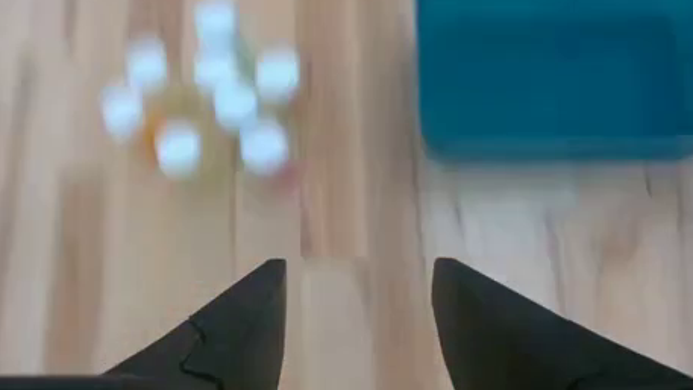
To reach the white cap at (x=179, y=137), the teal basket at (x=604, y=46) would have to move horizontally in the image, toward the left.
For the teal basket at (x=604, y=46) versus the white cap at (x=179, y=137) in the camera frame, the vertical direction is up.
